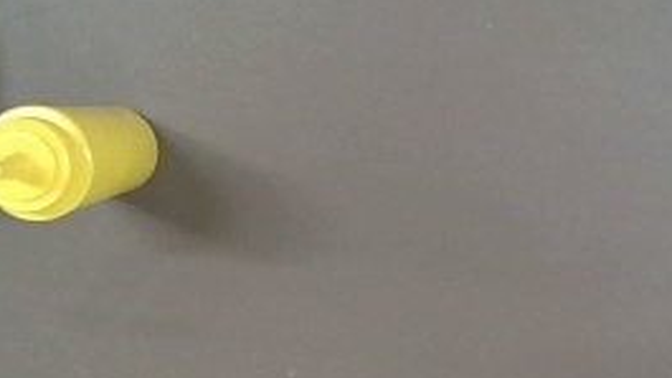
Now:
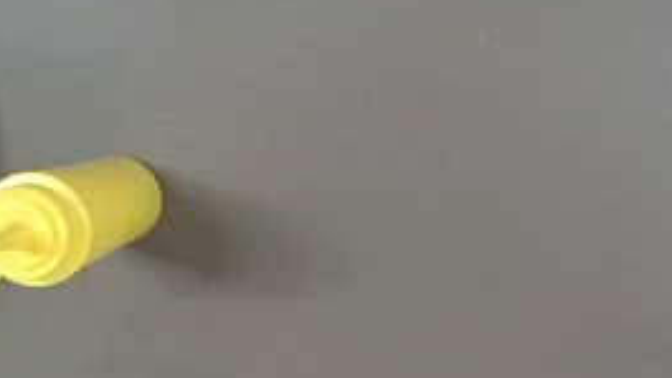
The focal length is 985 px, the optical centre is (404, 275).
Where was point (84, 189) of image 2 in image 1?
[89, 128]
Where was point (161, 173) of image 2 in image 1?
[158, 127]
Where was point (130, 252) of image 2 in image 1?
[121, 203]
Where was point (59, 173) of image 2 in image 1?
[64, 111]
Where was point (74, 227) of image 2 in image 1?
[77, 163]
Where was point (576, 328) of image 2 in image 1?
[555, 318]
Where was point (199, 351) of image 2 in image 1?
[180, 309]
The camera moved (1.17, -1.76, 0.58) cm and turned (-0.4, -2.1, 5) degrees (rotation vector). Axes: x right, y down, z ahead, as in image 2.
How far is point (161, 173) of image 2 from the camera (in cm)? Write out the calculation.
Match in image 1: (158, 127)
Lens distortion: small
Corrected for the turn = (158, 127) rotated by (0.4, 2.1, -5) degrees = (184, 142)
Shift in y = 142 - 173 = -31 px
Pixels from centre = 142 - 275 = -133 px
Depth = (focal length × move down - pixels from centre × move ahead) / shift = (985 × (-1.76) - (-133) × 0.58) / (-31) = (-1733.6 - (-77.14)) / (-31) = -1656.46 / (-31) = 53.4 cm
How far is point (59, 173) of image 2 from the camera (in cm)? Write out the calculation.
Match in image 1: (64, 111)
Lens distortion: small
Corrected for the turn = (64, 111) rotated by (0.4, 2.1, -5) degrees = (90, 134)
Shift in y = 134 - 173 = -39 px
Pixels from centre = 134 - 275 = -141 px
Depth = (focal length × move down - pixels from centre × move ahead) / shift = (985 × (-1.76) - (-141) × 0.58) / (-39) = (-1733.6 - (-81.78)) / (-39) = -1651.82 / (-39) = 42.4 cm
